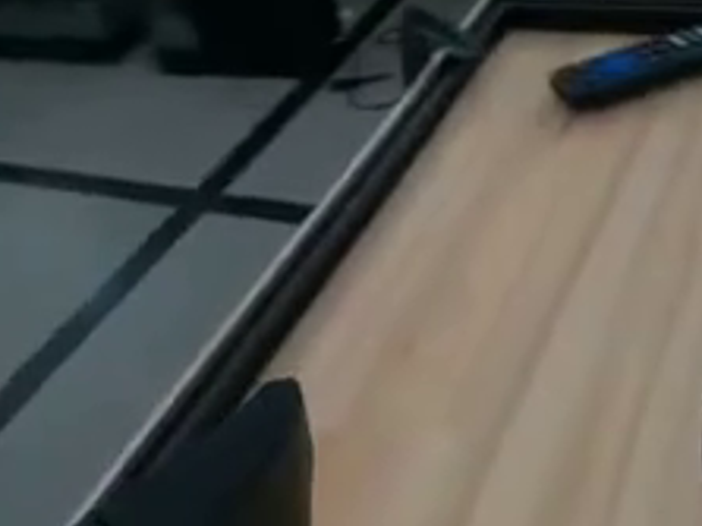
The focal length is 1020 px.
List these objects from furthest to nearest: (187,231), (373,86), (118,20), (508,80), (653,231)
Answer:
(118,20) → (373,86) → (187,231) → (508,80) → (653,231)

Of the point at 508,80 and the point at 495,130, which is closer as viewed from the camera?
the point at 495,130

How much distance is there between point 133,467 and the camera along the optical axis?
0.462 meters

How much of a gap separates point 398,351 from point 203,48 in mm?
2322

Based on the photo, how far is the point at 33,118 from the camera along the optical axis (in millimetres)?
2737

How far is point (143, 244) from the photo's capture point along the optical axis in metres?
2.180

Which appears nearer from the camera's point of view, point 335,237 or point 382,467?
point 382,467

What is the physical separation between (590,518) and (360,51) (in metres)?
2.386

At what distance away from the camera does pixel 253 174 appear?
2.306 metres

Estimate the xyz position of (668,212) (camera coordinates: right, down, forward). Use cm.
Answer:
(17.8, -2.8, 56.1)

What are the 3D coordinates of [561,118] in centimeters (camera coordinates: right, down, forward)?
(13.8, -9.5, 66.0)

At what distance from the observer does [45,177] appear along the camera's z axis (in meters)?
2.476

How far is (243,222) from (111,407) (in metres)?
0.544

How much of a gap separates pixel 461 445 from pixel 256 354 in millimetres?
120

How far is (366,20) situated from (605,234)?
94.55 inches

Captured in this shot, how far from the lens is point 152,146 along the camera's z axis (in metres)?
2.498

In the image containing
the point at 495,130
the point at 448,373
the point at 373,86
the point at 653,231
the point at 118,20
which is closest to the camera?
the point at 448,373

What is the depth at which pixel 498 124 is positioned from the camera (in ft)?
2.189

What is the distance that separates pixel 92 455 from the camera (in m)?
1.710

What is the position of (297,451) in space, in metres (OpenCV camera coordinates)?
(-0.005, 0.017, 0.095)

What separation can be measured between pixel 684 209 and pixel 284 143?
6.185 feet

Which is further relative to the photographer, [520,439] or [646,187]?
[646,187]

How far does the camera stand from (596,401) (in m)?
0.463
